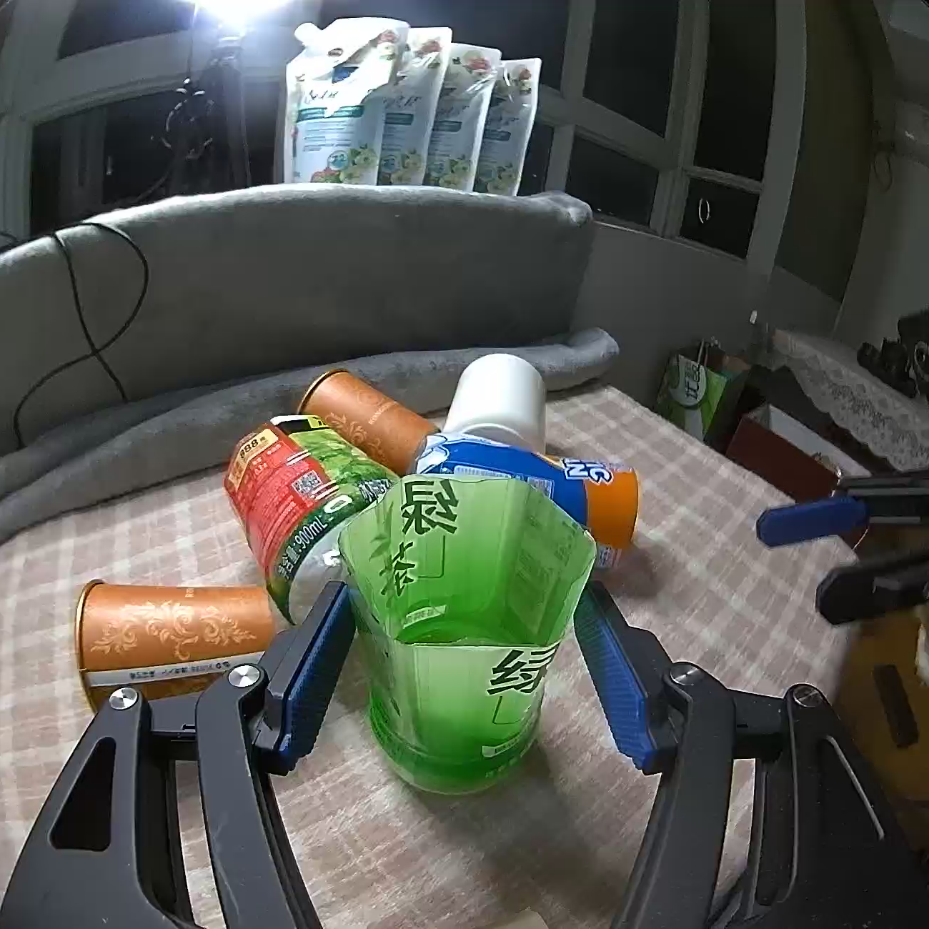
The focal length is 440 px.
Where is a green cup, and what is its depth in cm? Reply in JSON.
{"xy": [467, 575], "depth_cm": 13.2}
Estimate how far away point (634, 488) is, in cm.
22.4
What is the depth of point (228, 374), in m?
0.30
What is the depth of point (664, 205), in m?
1.50
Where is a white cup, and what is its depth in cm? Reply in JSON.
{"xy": [499, 398], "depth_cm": 27.8}
